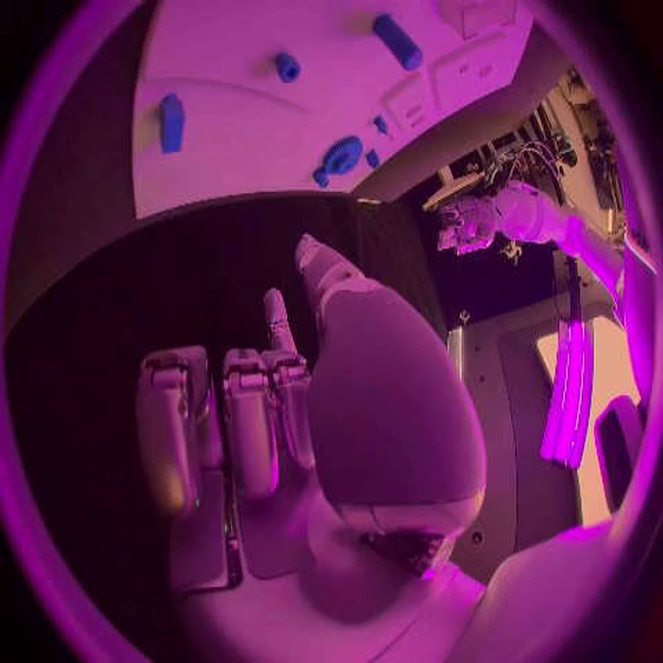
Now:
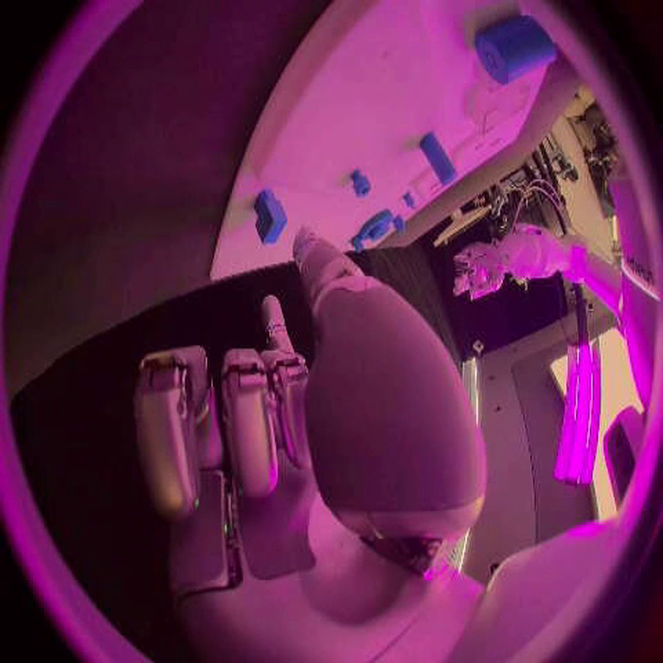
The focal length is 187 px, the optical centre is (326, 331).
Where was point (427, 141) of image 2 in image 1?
[384, 22]
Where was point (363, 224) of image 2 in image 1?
[325, 153]
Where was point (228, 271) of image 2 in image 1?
[153, 206]
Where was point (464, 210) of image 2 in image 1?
[455, 173]
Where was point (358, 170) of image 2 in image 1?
[283, 50]
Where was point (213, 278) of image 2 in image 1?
[139, 217]
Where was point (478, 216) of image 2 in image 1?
[470, 182]
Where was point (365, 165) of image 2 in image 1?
[295, 49]
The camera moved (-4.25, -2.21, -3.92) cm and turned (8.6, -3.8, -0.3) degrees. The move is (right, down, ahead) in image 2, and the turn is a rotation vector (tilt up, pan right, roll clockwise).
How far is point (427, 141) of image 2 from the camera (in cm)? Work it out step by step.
In image 1: (384, 22)
Lens distortion: too large to triangulate
Depth by eye ~ 10.9 cm
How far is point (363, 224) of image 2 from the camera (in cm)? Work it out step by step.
In image 1: (325, 153)
Lens distortion: too large to triangulate
Depth by eye ~ 26.9 cm
